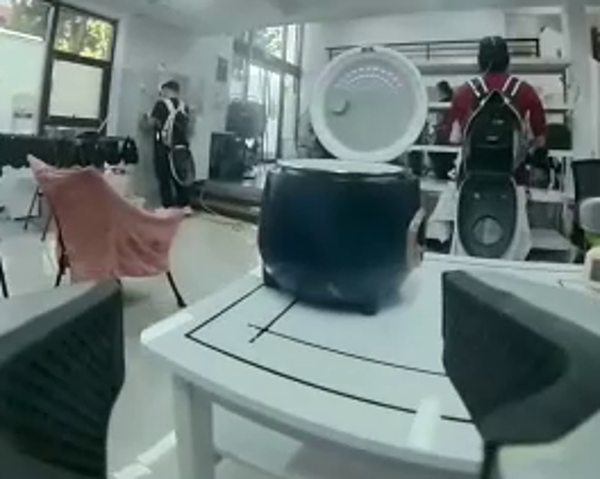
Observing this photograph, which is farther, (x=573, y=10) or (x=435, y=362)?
(x=573, y=10)

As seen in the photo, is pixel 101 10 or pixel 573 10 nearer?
pixel 573 10

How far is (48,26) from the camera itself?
2.86 metres

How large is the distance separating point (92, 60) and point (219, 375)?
4.62m

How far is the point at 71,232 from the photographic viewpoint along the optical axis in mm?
1513

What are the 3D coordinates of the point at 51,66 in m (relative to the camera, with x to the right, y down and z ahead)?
(-2.949, -1.790, 3.091)

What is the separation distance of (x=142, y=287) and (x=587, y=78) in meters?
4.42

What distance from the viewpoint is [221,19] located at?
4.12 meters

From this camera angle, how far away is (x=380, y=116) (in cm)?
69.9

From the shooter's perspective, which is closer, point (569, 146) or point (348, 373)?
point (348, 373)

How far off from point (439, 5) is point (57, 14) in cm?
454.5

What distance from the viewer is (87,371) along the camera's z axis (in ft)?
0.26

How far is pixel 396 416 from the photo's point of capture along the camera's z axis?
1.182 ft

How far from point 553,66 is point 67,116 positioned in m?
5.50

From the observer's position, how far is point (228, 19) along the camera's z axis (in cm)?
410.6

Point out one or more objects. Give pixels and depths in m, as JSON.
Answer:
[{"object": "rice cooker", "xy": [339, 228], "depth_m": 0.516}]

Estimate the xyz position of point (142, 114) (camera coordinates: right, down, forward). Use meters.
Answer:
(-2.091, -1.527, 4.025)

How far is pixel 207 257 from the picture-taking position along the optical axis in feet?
9.64
